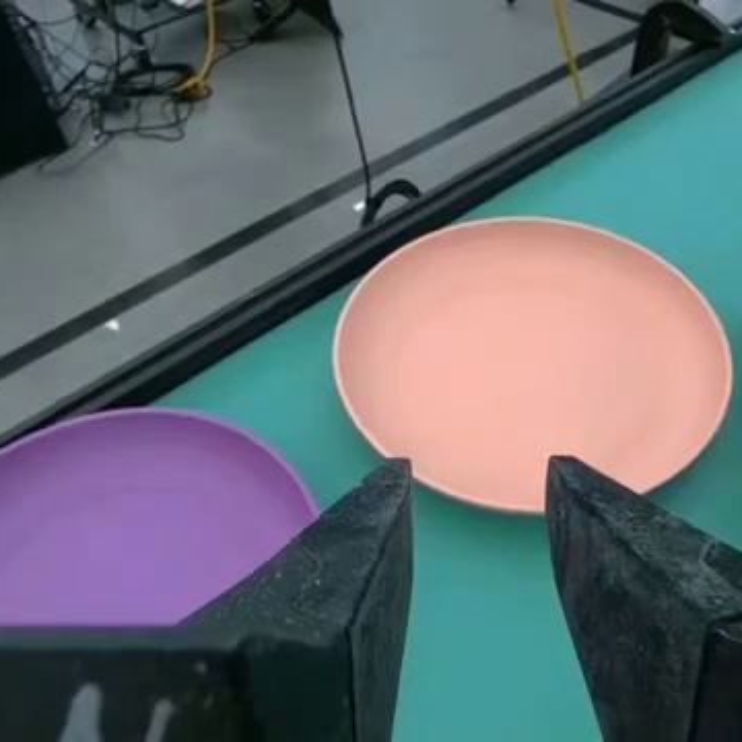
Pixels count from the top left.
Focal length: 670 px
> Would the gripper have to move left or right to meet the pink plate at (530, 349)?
I'd say right.
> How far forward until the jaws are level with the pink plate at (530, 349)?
Roughly 24.6 cm ahead of the tips.
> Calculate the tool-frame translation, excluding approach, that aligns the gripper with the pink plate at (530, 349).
Move 4.6 cm to the right and 5.3 cm down.
